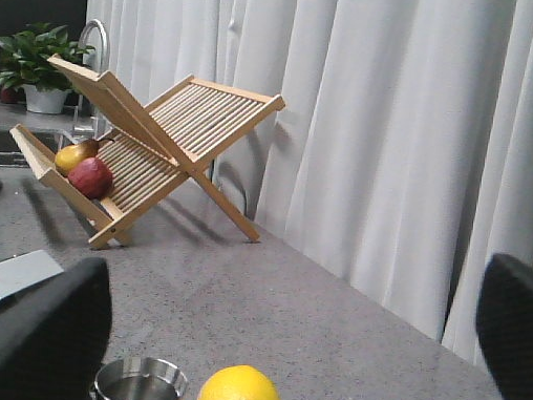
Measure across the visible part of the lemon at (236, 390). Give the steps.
True size ≈ 5.6 cm
Opposite edges: (200, 390), (275, 390)
Apparent size = 275 - 200 = 75 px
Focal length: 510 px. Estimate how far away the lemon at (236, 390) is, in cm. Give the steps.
Distance = focal length × true size / apparent size = 510 × 5.6 / 75 = 38.1 cm
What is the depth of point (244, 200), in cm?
110.0
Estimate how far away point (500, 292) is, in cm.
10.1
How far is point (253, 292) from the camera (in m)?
0.736
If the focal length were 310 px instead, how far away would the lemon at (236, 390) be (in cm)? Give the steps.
Distance = focal length × true size / apparent size = 310 × 5.6 / 75 = 23.1 cm
